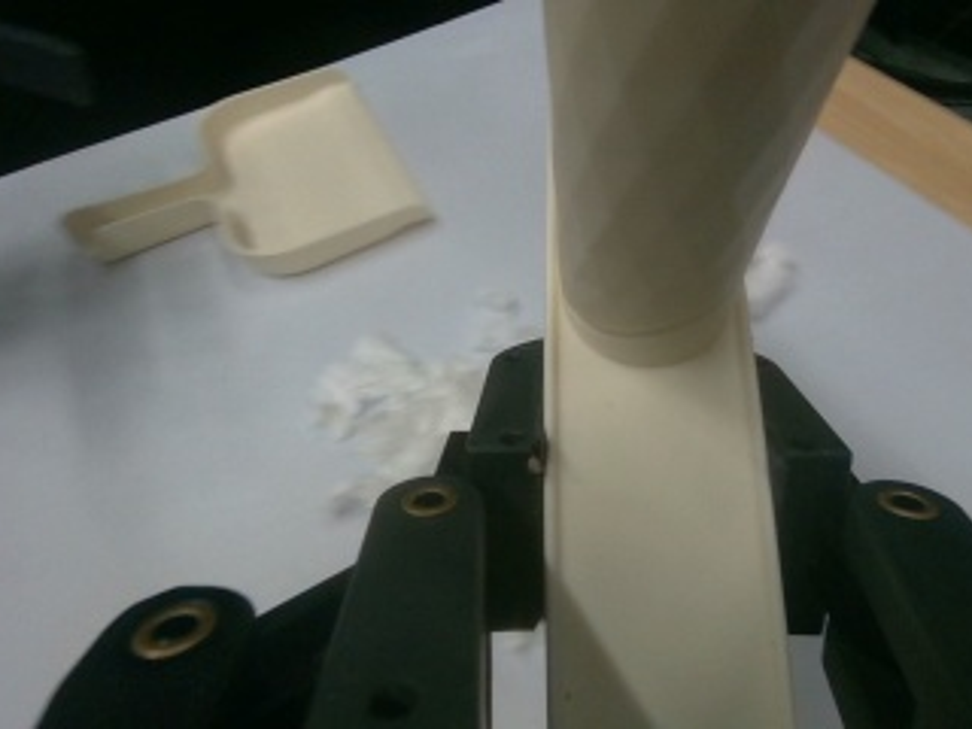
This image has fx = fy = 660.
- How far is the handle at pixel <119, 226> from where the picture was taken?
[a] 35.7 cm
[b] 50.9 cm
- [a]
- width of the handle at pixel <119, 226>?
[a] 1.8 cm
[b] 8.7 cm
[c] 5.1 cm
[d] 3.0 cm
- [d]
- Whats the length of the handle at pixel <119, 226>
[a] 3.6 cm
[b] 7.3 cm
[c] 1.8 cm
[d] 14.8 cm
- [b]
